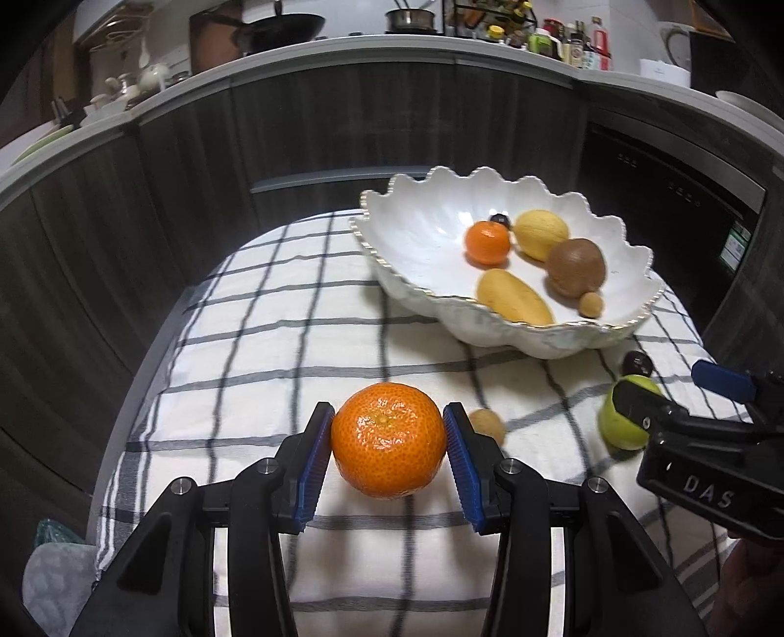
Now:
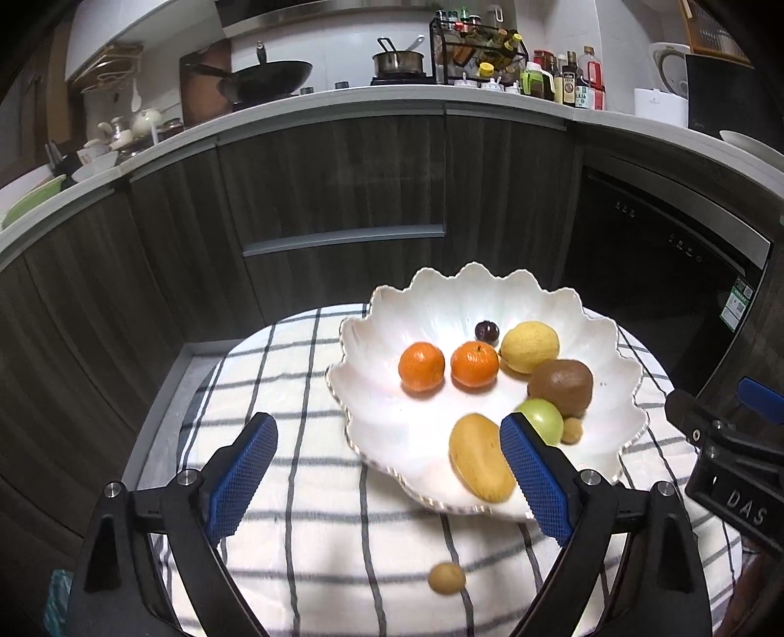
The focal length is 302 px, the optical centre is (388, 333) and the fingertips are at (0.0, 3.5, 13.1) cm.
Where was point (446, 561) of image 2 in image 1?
[483, 409]
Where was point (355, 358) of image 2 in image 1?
[376, 226]
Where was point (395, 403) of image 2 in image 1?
[414, 266]
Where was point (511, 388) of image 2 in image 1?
[524, 267]
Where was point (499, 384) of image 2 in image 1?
[512, 264]
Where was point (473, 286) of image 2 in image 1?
[485, 187]
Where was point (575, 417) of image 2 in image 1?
[593, 292]
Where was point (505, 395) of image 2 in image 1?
[520, 270]
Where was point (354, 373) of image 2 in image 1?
[375, 236]
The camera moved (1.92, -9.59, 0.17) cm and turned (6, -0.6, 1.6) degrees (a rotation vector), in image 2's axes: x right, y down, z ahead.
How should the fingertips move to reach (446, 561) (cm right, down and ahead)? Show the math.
In image 1: (483, 409)
Lens distortion: too large to triangulate
Depth ≈ 17.1 cm
Right of the camera ≈ 4.2 cm
Down from the camera ≈ 16.6 cm
From the fingertips = (right, down, depth) − fingertips = (4.2, 16.6, 17.1) − (0.0, 3.5, 13.1) = (4.2, 13.1, 4.0) cm
Would closing now pinch that exact spot? no
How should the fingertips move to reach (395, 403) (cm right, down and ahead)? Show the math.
In image 1: (414, 266)
Lens distortion: small
Corrected for the turn = (414, 266) rotated by (-6, 0.6, -1.6) degrees = (415, 298)
Disparity in y = 298 − 403 = -105 px
Pixels from centre = 298 − 333 = -35 px
Depth = (focal length × move down − pixels from centre × move ahead) ÷ disparity = (302 × (-9.59) − (-35) × 0.17) ÷ (-105) = (-2896.18 − (-5.95)) ÷ (-105) = -2890.23 ÷ (-105) = 27.5 cm
Right of the camera = (x − centre x) × depth ÷ focal length = (395 − 388) × 27.5 ÷ 302 = 0.6 cm
Down from the camera = (y − centre y) × depth ÷ focal length = (403 − 333) × 27.5 ÷ 302 = 6.4 cm
From the fingertips = (right, down, depth) − fingertips = (0.6, 6.4, 27.5) − (0.0, 3.5, 13.1) = (0.6, 2.9, 14.4) cm
Would closing now pinch that exact spot? no
